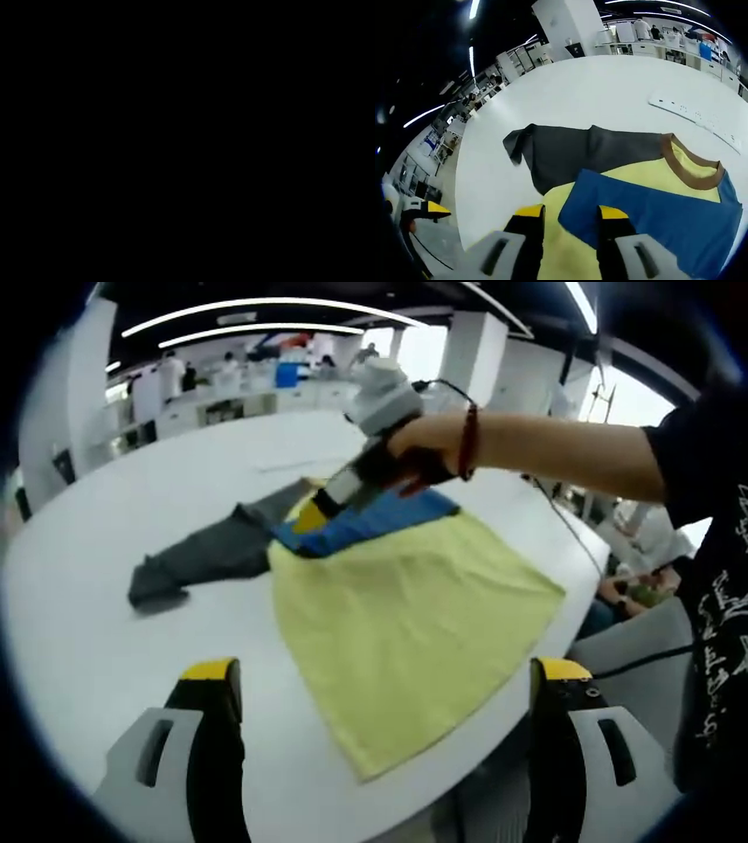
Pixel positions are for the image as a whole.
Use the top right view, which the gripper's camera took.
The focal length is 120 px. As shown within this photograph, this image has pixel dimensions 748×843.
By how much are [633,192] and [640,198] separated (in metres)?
0.013

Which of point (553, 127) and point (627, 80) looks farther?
point (627, 80)

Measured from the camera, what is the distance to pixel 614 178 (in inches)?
6.10

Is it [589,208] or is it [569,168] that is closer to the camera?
[589,208]

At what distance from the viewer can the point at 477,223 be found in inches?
6.99

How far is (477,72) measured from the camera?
12.306 ft

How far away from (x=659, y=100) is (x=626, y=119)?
123 millimetres

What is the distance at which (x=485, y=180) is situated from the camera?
252mm

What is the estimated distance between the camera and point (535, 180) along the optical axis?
20.2cm

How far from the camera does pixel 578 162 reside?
0.636ft

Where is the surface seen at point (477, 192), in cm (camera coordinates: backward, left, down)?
(-23.8, 23.4, 10.9)

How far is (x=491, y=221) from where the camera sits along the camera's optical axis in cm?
17.3

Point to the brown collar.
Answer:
(690, 166)

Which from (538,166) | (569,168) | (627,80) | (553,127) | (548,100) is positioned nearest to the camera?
(569,168)

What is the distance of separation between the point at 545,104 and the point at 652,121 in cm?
32.4

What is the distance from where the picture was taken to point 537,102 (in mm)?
430

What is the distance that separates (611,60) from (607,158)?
2.268ft

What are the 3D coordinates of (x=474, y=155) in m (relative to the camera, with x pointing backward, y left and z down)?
(-0.372, 0.361, 0.022)
